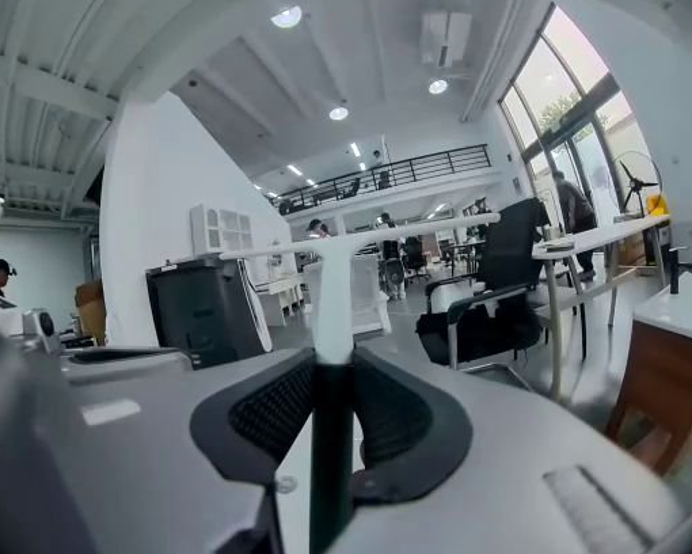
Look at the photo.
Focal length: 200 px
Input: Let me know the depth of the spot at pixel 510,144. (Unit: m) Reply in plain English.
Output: In camera coordinates, the spot at pixel 510,144 has a depth of 3.42 m.
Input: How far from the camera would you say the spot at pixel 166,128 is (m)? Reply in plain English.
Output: Measured from the camera, the spot at pixel 166,128 is 1.66 m away.
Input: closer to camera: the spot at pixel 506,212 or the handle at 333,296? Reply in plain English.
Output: Out of the spot at pixel 506,212 and the handle at 333,296, closest to the camera is the handle at 333,296.
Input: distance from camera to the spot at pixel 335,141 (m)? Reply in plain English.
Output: The z-distance from the camera to the spot at pixel 335,141 is 5.47 m.
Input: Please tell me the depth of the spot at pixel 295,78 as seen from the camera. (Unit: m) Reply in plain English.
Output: The camera is separated from the spot at pixel 295,78 by 3.63 m.
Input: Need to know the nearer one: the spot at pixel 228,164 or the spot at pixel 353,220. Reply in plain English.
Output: Of the spot at pixel 228,164 and the spot at pixel 353,220, the camera is closer to the spot at pixel 228,164.
